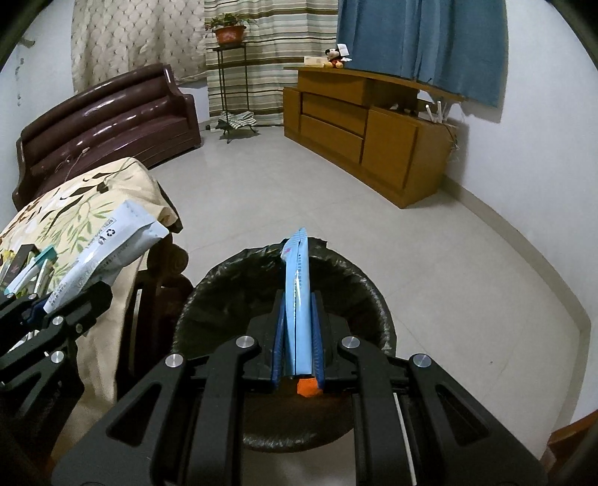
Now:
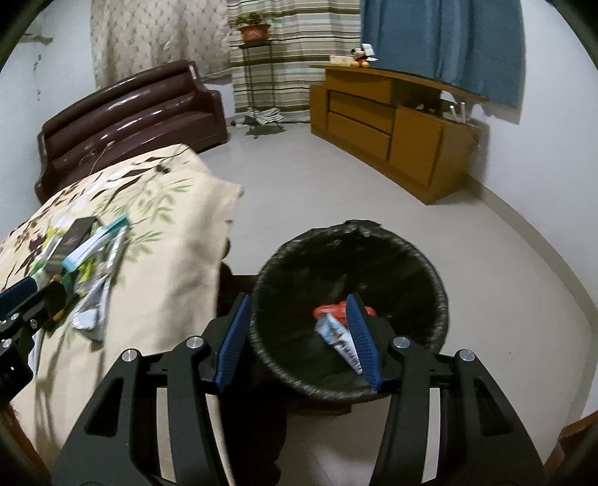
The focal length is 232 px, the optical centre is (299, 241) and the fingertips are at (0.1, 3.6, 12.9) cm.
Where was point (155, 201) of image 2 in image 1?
[79, 229]
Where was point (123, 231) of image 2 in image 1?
[46, 264]
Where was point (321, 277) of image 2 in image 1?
[260, 300]
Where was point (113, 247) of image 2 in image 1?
[37, 280]
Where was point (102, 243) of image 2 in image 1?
[33, 274]
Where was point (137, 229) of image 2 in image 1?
[60, 260]
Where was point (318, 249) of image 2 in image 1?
[252, 272]
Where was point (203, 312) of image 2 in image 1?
[108, 349]
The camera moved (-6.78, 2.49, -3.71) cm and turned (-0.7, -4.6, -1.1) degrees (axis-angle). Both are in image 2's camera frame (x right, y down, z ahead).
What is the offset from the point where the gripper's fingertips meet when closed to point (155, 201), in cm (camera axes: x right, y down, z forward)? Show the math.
Same point in image 1: (79, 229)
Lens distortion: too large to triangulate
Depth by eye: about 22.7 cm
Right of the camera: about -16.6 cm
Down from the camera: about -4.6 cm
From the fingertips = (right, down, depth) - fingertips = (-16.6, -4.6, 22.7) - (0.1, 3.6, 12.9) = (-16.7, -8.2, 9.8) cm
Would closing now pinch that exact spot? no
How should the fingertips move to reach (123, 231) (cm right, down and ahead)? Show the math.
Same point in image 1: (46, 264)
Lens distortion: too large to triangulate
Depth by eye: about 17.4 cm
Right of the camera: about -16.9 cm
Down from the camera: about -0.9 cm
From the fingertips = (right, down, depth) - fingertips = (-16.9, -0.9, 17.4) - (0.1, 3.6, 12.9) = (-17.0, -4.5, 4.5) cm
Would closing now pinch that exact spot? no
